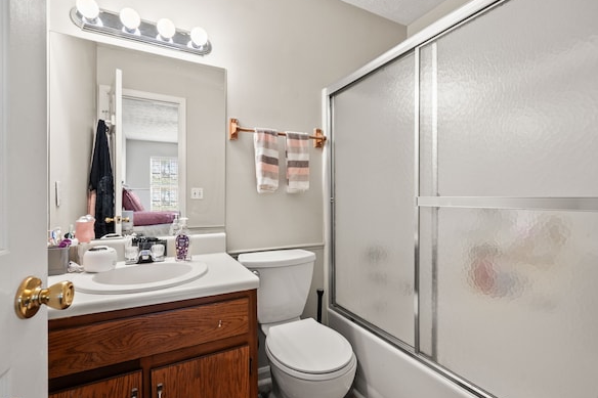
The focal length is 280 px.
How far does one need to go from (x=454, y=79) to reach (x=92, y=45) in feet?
5.52

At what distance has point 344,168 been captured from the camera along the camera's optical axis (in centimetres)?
186

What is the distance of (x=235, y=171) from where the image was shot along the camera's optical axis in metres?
1.71

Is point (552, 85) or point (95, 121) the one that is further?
point (95, 121)

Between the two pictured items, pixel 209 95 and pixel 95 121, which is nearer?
pixel 95 121

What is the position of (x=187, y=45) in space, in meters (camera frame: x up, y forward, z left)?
(0.86, 1.57, 0.62)

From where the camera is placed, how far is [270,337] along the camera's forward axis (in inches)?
56.4

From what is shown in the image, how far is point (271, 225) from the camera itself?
182 cm

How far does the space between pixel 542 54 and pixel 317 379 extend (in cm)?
141

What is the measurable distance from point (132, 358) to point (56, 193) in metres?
0.85

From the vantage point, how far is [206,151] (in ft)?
5.29

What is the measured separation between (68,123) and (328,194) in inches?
59.1

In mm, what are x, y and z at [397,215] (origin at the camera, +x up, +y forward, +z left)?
(-84, 1451, -497)

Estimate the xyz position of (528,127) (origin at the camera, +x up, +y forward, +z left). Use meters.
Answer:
(0.24, 0.97, -0.76)

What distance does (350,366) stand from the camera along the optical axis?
1.24 m

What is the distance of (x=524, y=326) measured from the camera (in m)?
0.98

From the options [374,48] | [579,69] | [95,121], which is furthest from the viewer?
[374,48]

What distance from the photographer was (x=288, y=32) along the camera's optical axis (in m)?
1.89

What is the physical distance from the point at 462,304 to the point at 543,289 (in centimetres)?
29

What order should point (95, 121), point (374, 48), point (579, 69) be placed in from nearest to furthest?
point (579, 69)
point (95, 121)
point (374, 48)

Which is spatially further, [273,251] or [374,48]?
[374,48]

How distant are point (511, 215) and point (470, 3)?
0.82 meters

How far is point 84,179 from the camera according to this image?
135 cm
